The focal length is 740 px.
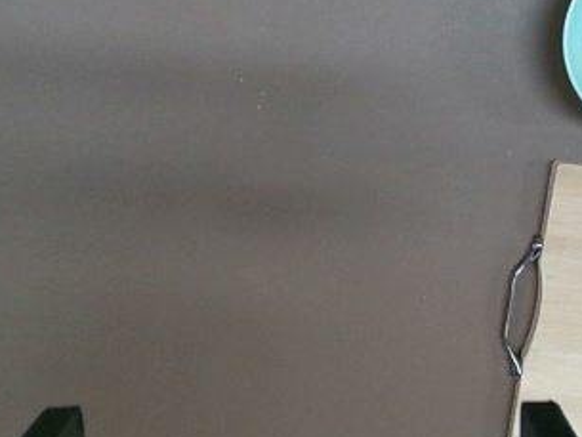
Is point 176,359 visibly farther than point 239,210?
Yes

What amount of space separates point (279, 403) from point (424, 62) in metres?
0.301

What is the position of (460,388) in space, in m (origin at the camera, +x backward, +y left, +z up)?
(-0.597, -0.137, -0.135)

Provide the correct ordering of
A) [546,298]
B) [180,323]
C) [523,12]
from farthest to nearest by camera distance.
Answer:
[180,323] > [546,298] > [523,12]

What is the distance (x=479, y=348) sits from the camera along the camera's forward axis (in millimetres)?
586

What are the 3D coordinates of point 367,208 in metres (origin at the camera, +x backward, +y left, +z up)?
(-0.569, -0.059, 0.008)

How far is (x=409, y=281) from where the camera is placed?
58.0 cm

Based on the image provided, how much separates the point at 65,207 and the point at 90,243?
0.035m

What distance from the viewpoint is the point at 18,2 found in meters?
0.564

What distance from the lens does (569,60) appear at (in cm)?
47.7

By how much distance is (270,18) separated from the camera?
54.0 cm

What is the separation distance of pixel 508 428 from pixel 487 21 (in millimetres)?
323

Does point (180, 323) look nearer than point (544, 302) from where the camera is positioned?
No

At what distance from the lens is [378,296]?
0.586 m

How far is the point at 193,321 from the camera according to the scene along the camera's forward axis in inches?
24.22

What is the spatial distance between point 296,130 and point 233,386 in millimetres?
219

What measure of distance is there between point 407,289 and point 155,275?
0.659 feet

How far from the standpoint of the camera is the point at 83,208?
0.602 metres

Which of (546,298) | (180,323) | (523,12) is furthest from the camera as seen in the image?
(180,323)

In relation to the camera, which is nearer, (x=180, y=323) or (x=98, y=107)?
(x=98, y=107)

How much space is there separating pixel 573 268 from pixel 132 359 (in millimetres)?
360

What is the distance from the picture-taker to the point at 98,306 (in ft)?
2.046

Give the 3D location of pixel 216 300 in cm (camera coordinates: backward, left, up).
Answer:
(-60.7, 5.8, -6.4)
